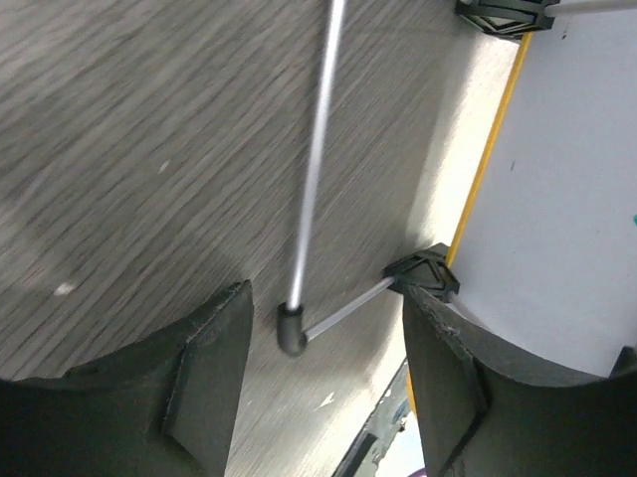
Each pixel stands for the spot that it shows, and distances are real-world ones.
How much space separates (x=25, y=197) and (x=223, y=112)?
0.051 meters

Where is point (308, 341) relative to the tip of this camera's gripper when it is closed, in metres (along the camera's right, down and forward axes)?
(-0.007, 0.028, 0.045)

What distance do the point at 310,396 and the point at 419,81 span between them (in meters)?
0.169

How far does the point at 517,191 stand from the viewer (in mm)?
213

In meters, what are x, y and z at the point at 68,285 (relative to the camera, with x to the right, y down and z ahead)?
(-0.058, 0.011, 0.100)

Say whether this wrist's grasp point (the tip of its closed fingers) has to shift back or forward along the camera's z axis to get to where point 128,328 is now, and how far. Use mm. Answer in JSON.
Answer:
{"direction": "back", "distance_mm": 31}

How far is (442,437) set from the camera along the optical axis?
0.313ft

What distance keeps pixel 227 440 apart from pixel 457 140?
0.215m

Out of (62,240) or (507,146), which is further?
(507,146)

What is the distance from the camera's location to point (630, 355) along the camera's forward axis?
156mm

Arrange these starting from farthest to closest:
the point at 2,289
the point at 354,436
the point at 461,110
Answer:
1. the point at 354,436
2. the point at 461,110
3. the point at 2,289

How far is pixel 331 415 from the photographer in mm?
271

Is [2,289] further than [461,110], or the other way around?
[461,110]

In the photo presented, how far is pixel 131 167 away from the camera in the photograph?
0.101m

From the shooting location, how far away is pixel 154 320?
0.411 ft

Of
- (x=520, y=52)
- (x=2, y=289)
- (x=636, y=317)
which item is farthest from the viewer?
(x=520, y=52)

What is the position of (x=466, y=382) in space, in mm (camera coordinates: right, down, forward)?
(27, 26, 78)

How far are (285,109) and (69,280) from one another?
7.6 cm

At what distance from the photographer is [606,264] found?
0.167 meters

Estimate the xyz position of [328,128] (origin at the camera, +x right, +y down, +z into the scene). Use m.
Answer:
(0.004, -0.039, 0.154)

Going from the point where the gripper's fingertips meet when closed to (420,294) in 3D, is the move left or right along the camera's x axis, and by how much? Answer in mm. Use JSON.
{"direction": "right", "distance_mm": 29}

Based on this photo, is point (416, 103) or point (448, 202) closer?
point (416, 103)

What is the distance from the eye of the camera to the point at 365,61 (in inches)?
6.18

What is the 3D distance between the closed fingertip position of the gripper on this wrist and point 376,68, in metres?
0.088

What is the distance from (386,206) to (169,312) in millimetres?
124

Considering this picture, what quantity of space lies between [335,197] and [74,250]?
10.2 cm

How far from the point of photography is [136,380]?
68 mm
